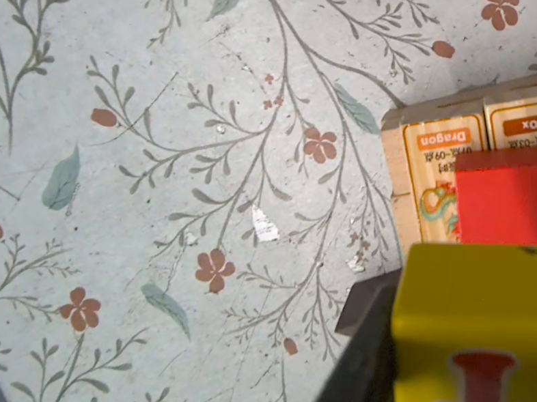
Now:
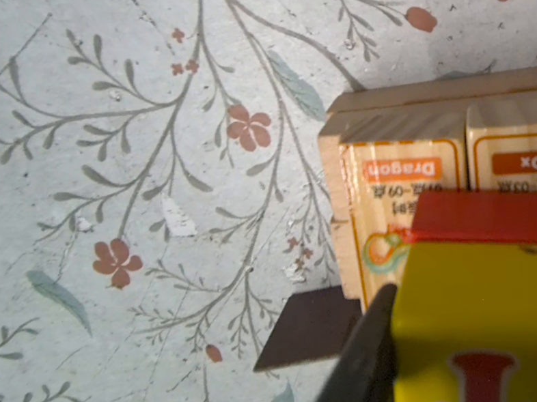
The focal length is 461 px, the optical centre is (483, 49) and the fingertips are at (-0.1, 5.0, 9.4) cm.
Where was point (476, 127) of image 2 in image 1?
[490, 104]
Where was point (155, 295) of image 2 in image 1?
[244, 296]
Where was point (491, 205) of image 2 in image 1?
[505, 160]
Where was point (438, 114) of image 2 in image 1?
[463, 105]
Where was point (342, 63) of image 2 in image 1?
[388, 88]
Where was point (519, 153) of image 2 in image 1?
[520, 119]
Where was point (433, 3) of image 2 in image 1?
[451, 37]
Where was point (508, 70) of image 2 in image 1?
[509, 80]
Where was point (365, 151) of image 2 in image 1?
[418, 128]
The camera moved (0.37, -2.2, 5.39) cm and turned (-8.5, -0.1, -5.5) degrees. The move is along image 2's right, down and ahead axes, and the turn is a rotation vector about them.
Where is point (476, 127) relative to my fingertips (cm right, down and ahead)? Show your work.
Match in image 1: (490, 104)
Lens distortion: small
Corrected for the turn = (490, 104) rotated by (8.5, 0.1, 5.5) degrees = (489, 36)
Disparity in y = 36 - 127 = -91 px
Pixels from centre = 36 - 49 = -13 px
Depth = (focal length * move down - pixels from centre * move ahead) / disparity = (461 * (-2.2) - (-13) * 5.39) / (-91) = (-1014.2 - (-70.07)) / (-91) = -944.13 / (-91) = 10.4 cm
Right of the camera ≈ -0.1 cm
Down from the camera ≈ 1.6 cm
From the fingertips = (right, down, depth) - fingertips = (-0.1, 1.6, 10.4) - (-0.1, 5.0, 9.4) = (0.0, -3.4, 1.0) cm
Would the fingertips close on that exact spot? no
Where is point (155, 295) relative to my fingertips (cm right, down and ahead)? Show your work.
Match in image 1: (244, 296)
Lens distortion: small
Corrected for the turn = (244, 296) rotated by (8.5, 0.1, 5.5) degrees = (241, 192)
Disparity in y = 192 - 295 = -103 px
Pixels from centre = 192 - 49 = 143 px
Depth = (focal length * move down - pixels from centre * move ahead) / disparity = (461 * (-2.2) - 143 * 5.39) / (-103) = (-1014.2 - 770.77) / (-103) = -1784.97 / (-103) = 17.3 cm
Right of the camera ≈ -12.3 cm
Down from the camera ≈ 8.7 cm
From the fingertips = (right, down, depth) - fingertips = (-12.3, 8.7, 17.3) - (-0.1, 5.0, 9.4) = (-12.2, 3.7, 7.9) cm
Would the fingertips close on that exact spot? no
